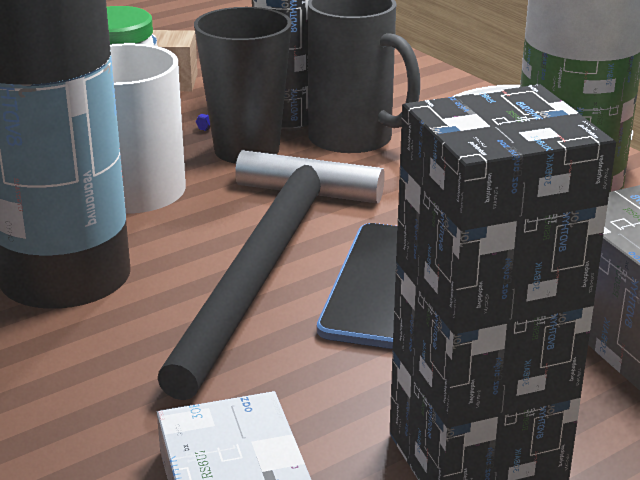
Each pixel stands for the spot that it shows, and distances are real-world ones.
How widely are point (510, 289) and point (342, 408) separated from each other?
170 mm

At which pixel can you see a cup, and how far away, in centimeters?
[244, 77], 90.0 centimeters

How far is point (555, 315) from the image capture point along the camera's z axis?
557 mm

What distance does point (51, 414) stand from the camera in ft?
2.195

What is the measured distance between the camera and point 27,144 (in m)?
0.705

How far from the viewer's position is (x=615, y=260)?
2.240ft

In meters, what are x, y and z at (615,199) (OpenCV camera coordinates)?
(0.182, -0.025, 0.729)

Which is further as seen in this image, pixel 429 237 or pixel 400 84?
pixel 400 84

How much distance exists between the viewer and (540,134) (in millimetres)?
525

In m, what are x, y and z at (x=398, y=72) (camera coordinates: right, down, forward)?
(0.074, -0.158, 1.114)

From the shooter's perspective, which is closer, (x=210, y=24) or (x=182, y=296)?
(x=182, y=296)

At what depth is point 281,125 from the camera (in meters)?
0.955

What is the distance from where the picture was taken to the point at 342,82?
0.933 m

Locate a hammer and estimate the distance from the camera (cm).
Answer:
(260, 254), 77.6 cm

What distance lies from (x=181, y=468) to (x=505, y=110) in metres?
0.235

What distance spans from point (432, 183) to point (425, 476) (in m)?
0.164

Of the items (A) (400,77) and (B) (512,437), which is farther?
(A) (400,77)

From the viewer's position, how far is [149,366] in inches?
27.90

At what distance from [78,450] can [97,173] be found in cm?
18.0
